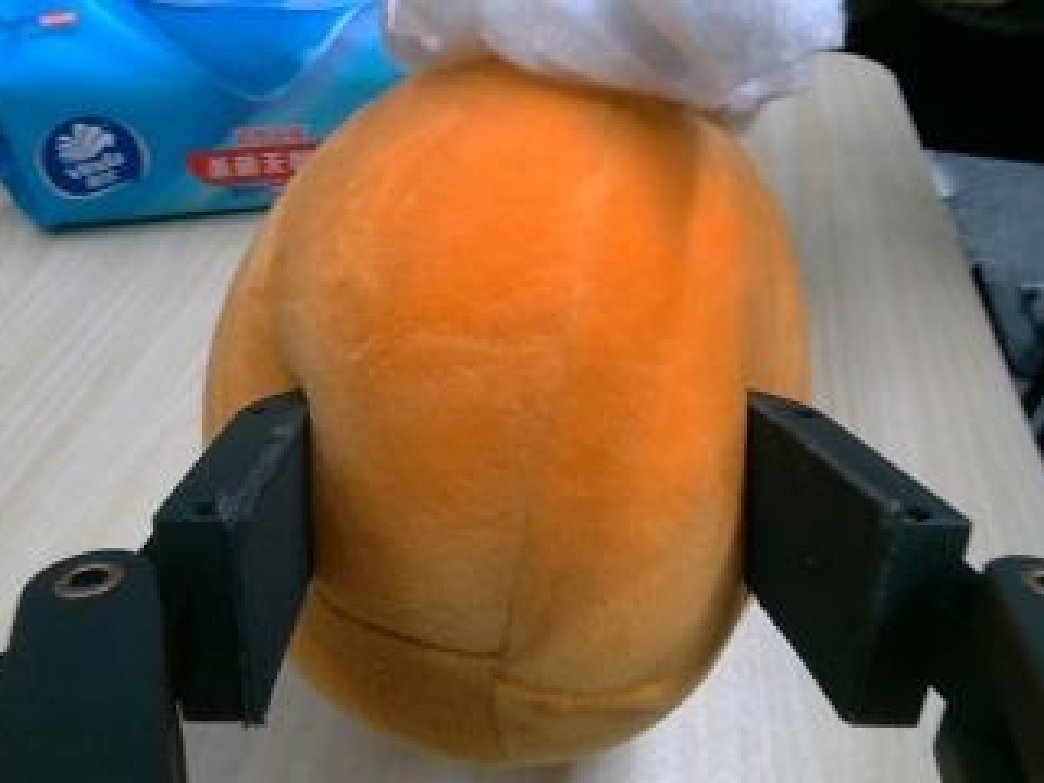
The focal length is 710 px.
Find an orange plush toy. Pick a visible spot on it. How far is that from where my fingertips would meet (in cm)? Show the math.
Where the fingertips would meet: at (520, 439), depth ≈ 11.4 cm
Orange plush toy: at (520, 425), depth ≈ 7.7 cm
Ahead = object depth - fingertip depth = 7.7 - 11.4 = -3.7 cm
Right of the fingertips ≈ -0.3 cm
Down from the fingertips ≈ -0.4 cm
Straight-line distance = √(ahead² + right² + down²) = √((-3.7)² + (-0.3)² + (-0.4)²) = 3.7 cm
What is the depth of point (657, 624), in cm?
8.1
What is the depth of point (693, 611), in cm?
8.3
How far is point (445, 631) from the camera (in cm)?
8.2
